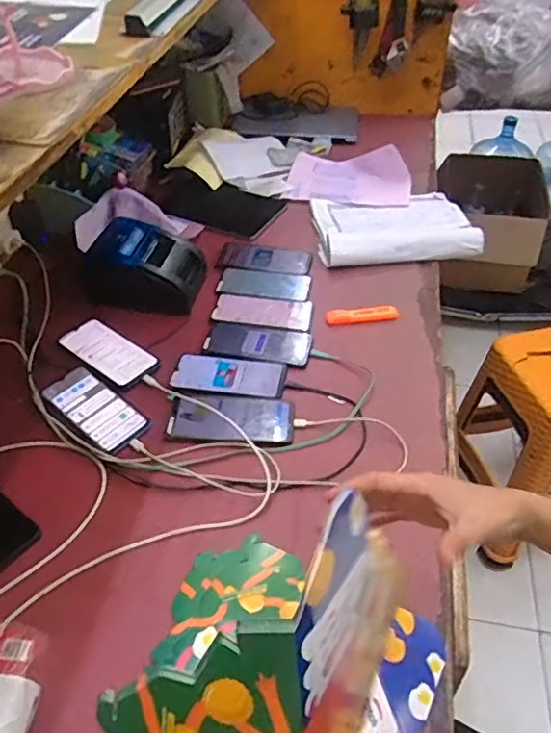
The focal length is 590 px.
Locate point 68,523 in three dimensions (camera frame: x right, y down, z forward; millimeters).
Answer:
(-247, 188, 700)

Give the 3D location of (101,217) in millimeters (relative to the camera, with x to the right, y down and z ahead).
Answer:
(-337, -288, 1133)

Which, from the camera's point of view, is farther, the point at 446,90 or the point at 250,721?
the point at 446,90

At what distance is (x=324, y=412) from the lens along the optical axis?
823mm

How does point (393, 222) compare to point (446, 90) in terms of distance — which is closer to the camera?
point (393, 222)

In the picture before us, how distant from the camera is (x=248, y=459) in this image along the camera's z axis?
75.1 centimetres

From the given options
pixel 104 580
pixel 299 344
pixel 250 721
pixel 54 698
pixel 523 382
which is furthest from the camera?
pixel 523 382

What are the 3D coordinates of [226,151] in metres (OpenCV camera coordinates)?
(-0.116, -0.513, 1.394)

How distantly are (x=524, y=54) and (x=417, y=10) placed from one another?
12.90 inches

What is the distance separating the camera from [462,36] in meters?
1.61

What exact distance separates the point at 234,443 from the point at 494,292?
5.763 ft

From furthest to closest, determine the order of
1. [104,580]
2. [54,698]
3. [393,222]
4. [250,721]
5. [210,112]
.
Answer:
[210,112], [393,222], [104,580], [54,698], [250,721]

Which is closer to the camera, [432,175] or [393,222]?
[393,222]

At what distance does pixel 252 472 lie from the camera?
73.6 centimetres

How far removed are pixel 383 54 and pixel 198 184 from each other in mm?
679

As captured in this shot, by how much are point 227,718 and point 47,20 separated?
808 mm

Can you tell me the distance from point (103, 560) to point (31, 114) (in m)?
0.47

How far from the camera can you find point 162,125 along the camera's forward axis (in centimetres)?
130.8

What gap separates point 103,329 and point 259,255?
0.34 meters

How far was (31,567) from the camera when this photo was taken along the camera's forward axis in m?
0.66

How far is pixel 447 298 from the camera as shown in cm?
223.0

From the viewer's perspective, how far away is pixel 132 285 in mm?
1099

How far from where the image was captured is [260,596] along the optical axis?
2.050ft
